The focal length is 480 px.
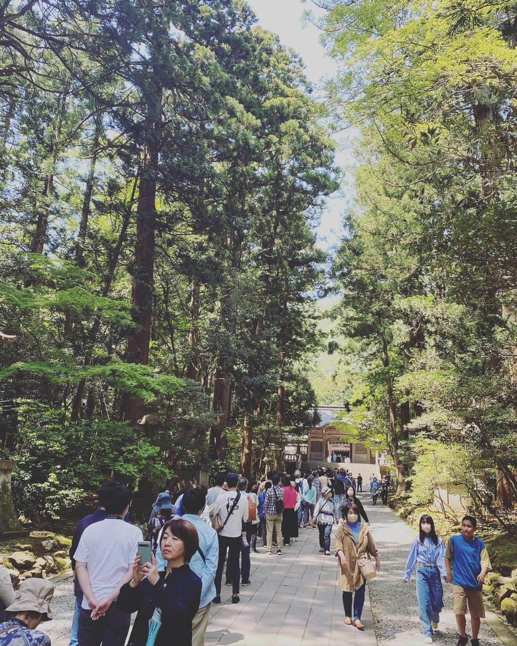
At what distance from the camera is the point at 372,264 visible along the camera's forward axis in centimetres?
1838

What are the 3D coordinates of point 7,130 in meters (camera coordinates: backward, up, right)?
(-13.32, 5.24, -6.82)

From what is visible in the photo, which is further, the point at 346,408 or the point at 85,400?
the point at 346,408

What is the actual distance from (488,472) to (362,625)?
6.43m

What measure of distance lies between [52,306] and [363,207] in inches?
566

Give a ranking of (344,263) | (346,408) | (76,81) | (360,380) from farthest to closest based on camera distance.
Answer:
(346,408)
(360,380)
(344,263)
(76,81)

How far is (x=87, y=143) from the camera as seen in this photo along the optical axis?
53.2 ft

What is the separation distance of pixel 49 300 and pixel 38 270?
77.6 inches

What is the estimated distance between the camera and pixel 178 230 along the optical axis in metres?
15.7

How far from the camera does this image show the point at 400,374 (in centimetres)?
1852

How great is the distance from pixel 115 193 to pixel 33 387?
651 cm

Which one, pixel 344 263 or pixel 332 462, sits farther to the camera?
pixel 332 462

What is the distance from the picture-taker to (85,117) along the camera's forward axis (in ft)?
44.1

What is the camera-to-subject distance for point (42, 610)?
7.24 ft

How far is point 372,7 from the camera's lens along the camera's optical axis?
27.6ft

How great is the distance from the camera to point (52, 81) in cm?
1380

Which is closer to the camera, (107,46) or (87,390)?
(107,46)

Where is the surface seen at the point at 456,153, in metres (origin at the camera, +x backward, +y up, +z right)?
(-5.51, 1.95, 2.28)

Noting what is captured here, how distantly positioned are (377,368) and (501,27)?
535 inches

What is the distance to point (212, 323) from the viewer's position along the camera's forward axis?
52.4ft

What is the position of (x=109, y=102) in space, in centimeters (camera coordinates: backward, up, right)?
(-1066, 482, -325)

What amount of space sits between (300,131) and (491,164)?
594 inches

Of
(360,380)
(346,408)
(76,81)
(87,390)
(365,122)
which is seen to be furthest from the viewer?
(346,408)
